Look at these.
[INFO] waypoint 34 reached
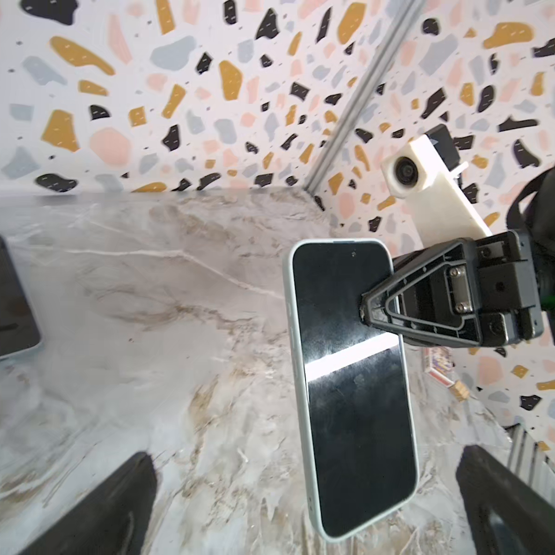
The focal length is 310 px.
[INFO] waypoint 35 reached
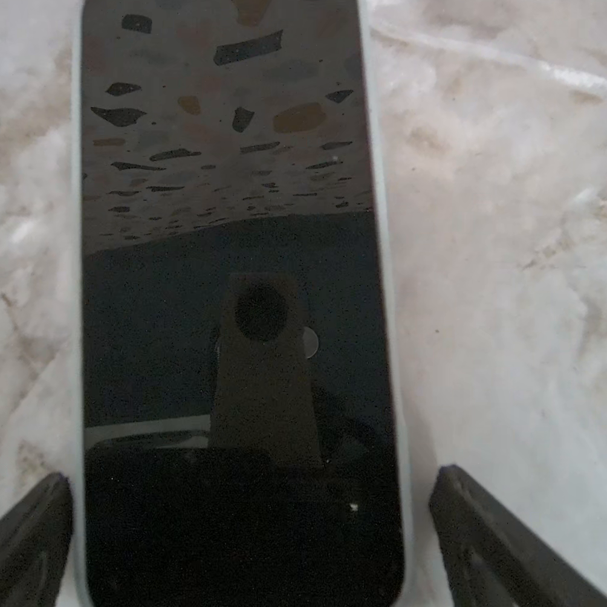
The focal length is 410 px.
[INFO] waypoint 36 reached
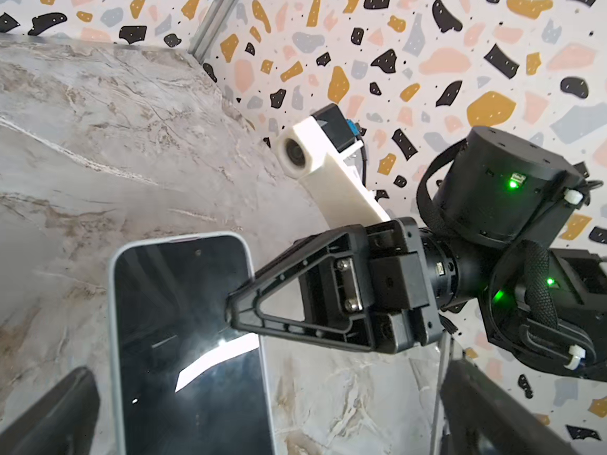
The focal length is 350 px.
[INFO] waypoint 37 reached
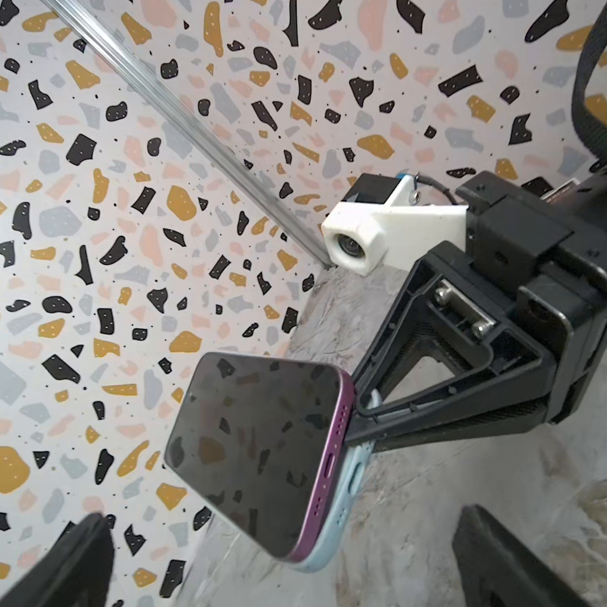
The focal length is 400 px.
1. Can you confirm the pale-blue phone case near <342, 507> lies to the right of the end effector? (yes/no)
Yes
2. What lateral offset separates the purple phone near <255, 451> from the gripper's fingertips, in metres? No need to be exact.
Left by 0.01 metres
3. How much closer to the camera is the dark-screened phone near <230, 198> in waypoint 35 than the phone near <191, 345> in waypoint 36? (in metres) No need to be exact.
0.07 metres
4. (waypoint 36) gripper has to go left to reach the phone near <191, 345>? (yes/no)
Yes
